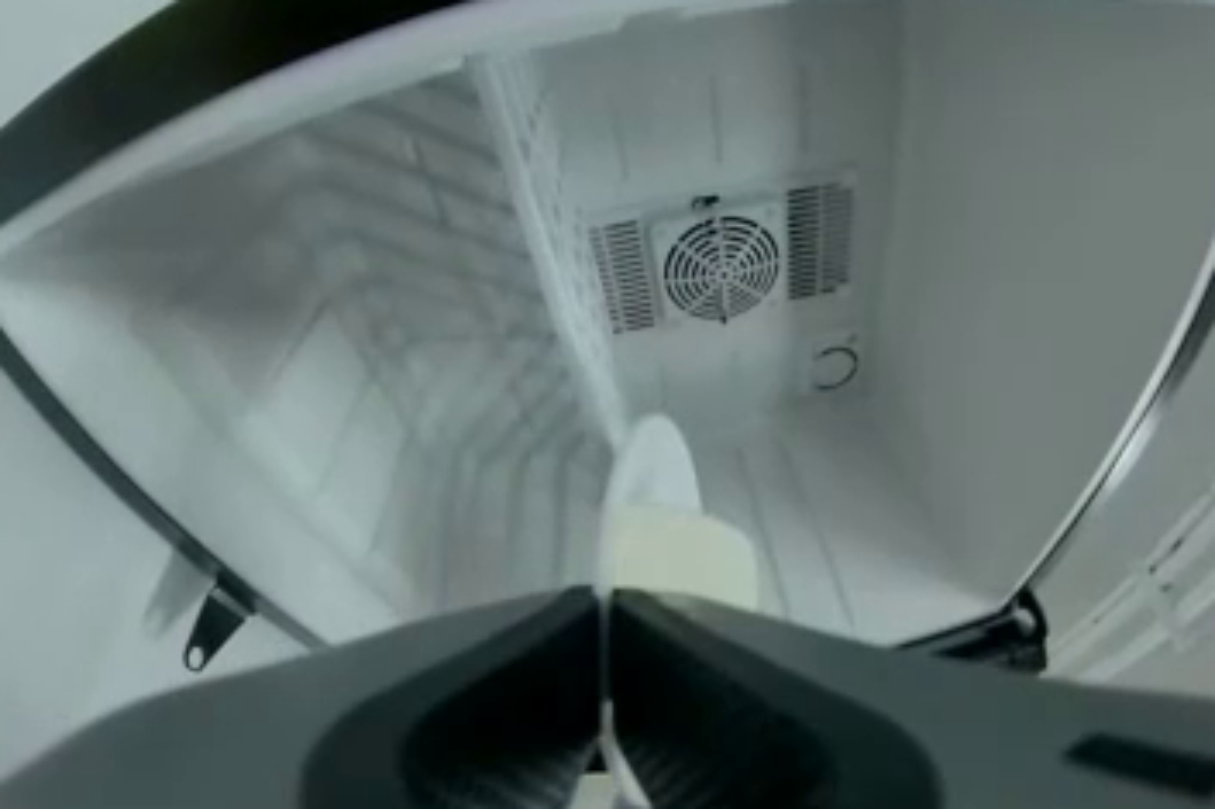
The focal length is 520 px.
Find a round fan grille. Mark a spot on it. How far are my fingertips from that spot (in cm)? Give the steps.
Where the fingertips would meet: pixel (645, 574), depth ≈ 11.0 cm
Round fan grille: pixel (724, 266), depth ≈ 34.0 cm
Forward = object depth - fingertip depth = 34.0 - 11.0 = 23.0 cm
Right of the fingertips ≈ 6.9 cm
Down from the fingertips ≈ -10.0 cm
Straight-line distance = √(forward² + right² + down²) = √(23.0² + 6.9² + (-10.0)²) = 26.0 cm
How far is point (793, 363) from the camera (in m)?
0.411
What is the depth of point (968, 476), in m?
0.301
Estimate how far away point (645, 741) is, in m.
0.094
